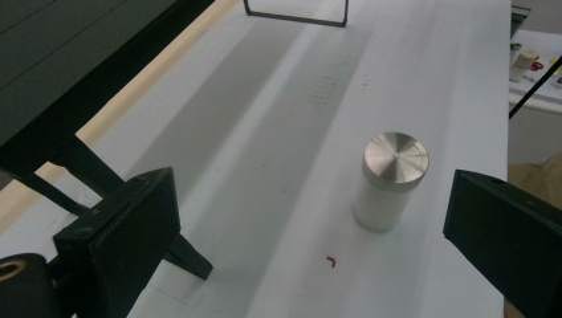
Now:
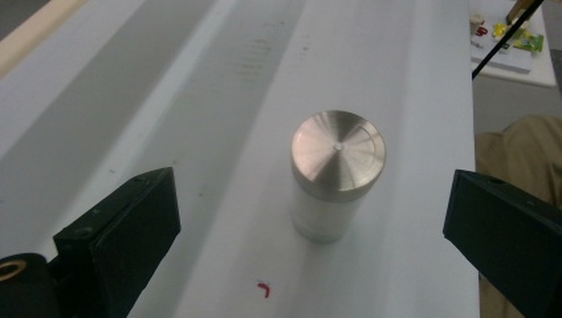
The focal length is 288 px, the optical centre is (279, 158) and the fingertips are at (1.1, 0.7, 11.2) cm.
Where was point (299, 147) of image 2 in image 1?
[370, 151]
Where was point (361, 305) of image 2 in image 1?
[405, 280]
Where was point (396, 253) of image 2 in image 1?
[434, 245]
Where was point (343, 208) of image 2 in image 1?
[397, 198]
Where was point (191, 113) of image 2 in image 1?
[274, 131]
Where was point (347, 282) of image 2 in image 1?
[396, 263]
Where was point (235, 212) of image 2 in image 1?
[309, 205]
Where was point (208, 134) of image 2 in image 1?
[288, 147]
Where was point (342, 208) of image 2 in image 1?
[396, 198]
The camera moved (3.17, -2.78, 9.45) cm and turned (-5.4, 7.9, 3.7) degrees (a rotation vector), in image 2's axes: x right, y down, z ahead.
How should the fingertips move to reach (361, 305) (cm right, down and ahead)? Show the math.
Same point in image 1: (405, 280)
Lens distortion: small
Corrected for the turn = (405, 280) rotated by (5.4, -7.9, -3.7) degrees = (363, 238)
Disparity in y = 238 - 305 = -67 px
Pixels from centre = 238 - 158 = 80 px
Depth = (focal length * move down - pixels from centre * move ahead) / disparity = (288 * (-2.78) - 80 * 9.45) / (-67) = (-800.64 - 756) / (-67) = -1556.64 / (-67) = 23.2 cm
Right of the camera = (x - centre x) * depth / focal length = (361 - 279) * 23.2 / 288 = 6.6 cm
Down from the camera = (y - centre y) * depth / focal length = (305 - 158) * 23.2 / 288 = 11.8 cm
Offset = (right, down, depth) - fingertips = (6.6, 11.8, 23.2) - (1.1, 0.7, 11.2) = (5.5, 11.1, 12.0) cm
Between the fingers? no
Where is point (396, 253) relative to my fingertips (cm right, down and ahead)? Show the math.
Same point in image 1: (434, 245)
Lens distortion: small
Corrected for the turn = (434, 245) rotated by (5.4, -7.9, -3.7) degrees = (387, 204)
Disparity in y = 204 - 253 = -49 px
Pixels from centre = 204 - 158 = 46 px
Depth = (focal length * move down - pixels from centre * move ahead) / disparity = (288 * (-2.78) - 46 * 9.45) / (-49) = (-800.64 - 434.7) / (-49) = -1235.34 / (-49) = 25.2 cm
Right of the camera = (x - centre x) * depth / focal length = (396 - 279) * 25.2 / 288 = 10.2 cm
Down from the camera = (y - centre y) * depth / focal length = (253 - 158) * 25.2 / 288 = 8.3 cm
Offset = (right, down, depth) - fingertips = (10.2, 8.3, 25.2) - (1.1, 0.7, 11.2) = (9.1, 7.6, 14.0) cm
Between the fingers? no
